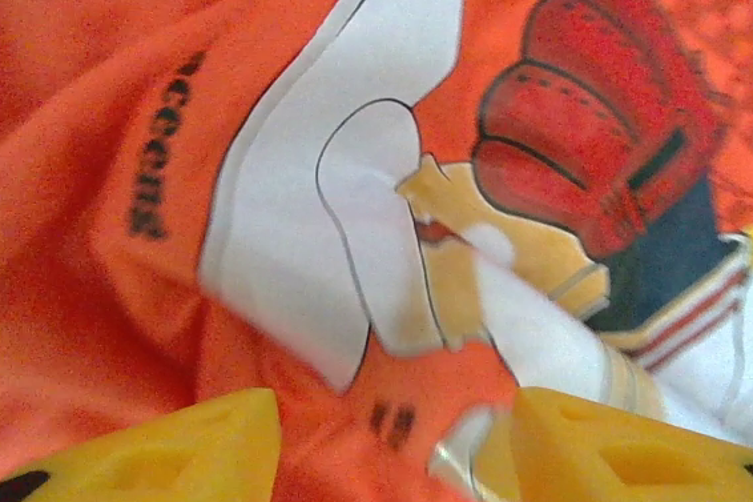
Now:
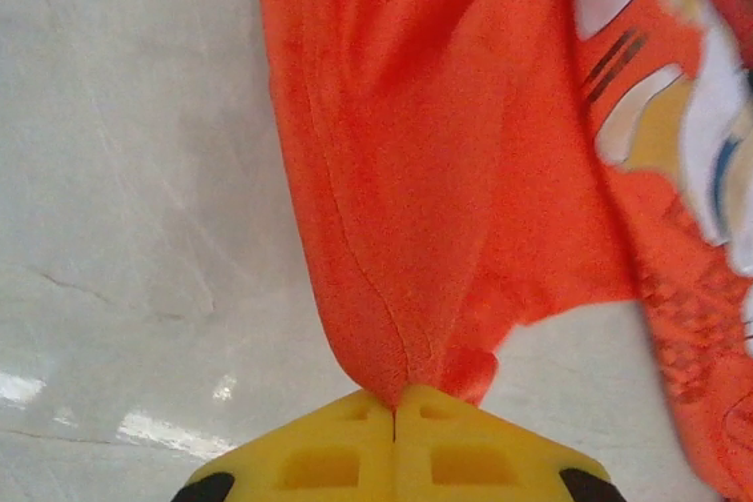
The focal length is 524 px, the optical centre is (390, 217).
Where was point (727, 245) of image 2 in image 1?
out of view
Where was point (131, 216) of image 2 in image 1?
out of view
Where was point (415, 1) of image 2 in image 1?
out of view
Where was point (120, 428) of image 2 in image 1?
out of view
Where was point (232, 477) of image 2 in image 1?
on the gripper
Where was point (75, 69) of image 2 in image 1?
out of view
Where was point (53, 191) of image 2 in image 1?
out of view
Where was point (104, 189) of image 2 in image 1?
out of view
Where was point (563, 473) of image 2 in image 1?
on the gripper
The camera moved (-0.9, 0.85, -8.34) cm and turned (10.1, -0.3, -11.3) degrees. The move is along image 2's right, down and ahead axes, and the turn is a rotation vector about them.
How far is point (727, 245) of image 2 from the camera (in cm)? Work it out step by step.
In image 1: out of view, so can't triangulate
Estimated depth ≈ 22.0 cm
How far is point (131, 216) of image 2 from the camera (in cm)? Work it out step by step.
In image 1: out of view, so can't triangulate
Estimated depth ≈ 17.3 cm
